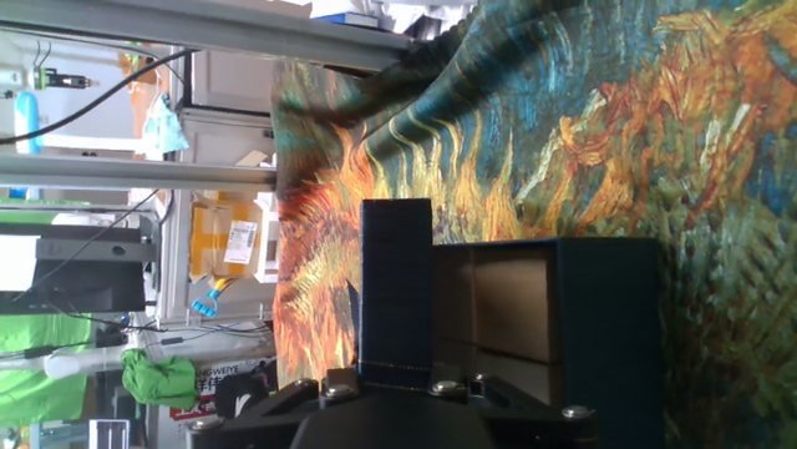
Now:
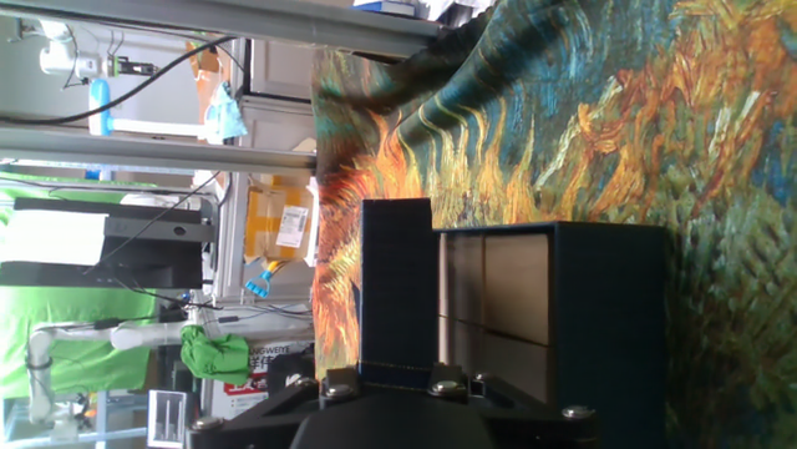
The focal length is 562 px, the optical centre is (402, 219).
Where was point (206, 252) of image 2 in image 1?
[147, 272]
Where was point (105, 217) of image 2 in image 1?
[36, 239]
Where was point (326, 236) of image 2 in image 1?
[288, 253]
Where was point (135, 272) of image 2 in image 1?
[71, 296]
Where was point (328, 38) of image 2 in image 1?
[298, 51]
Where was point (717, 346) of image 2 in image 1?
[718, 356]
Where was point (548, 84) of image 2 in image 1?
[526, 97]
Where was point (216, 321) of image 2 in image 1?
[158, 343]
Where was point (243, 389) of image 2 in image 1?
[190, 413]
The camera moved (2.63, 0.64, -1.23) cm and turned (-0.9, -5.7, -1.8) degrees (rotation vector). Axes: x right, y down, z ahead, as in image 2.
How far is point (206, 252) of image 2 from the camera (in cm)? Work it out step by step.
Same point in image 1: (147, 272)
Lens distortion: small
Corrected for the turn = (147, 272) rotated by (0.9, 5.7, 1.8) degrees = (211, 254)
Shift in x = 211 − 206 = 5 px, too small to triangulate
Depth by eye ≈ 208.1 cm
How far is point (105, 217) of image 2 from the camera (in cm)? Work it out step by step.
Same point in image 1: (36, 239)
Lens distortion: small
Corrected for the turn = (36, 239) rotated by (0.9, 5.7, 1.8) degrees = (111, 219)
Shift in x = 111 − 105 = 6 px, too small to triangulate
Depth by eye ≈ 190.8 cm
